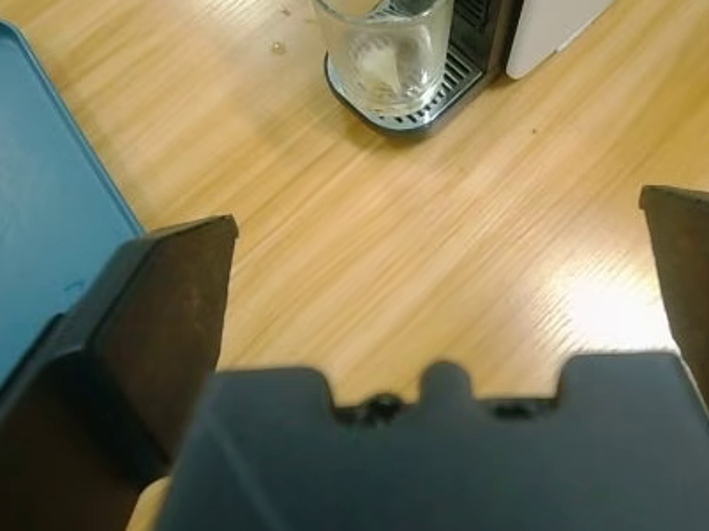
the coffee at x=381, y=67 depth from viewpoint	27.3 cm.
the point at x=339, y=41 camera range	26.6 cm.
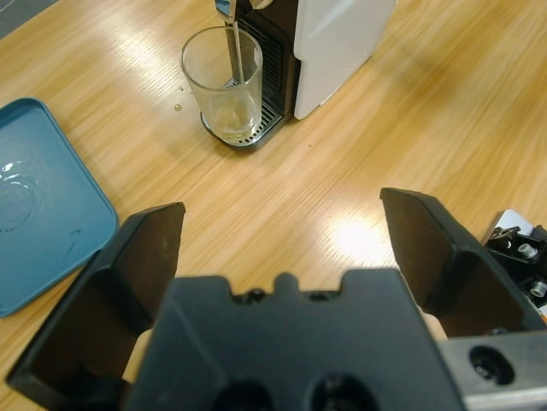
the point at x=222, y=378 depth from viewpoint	4.1 cm.
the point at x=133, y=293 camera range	7.9 cm.
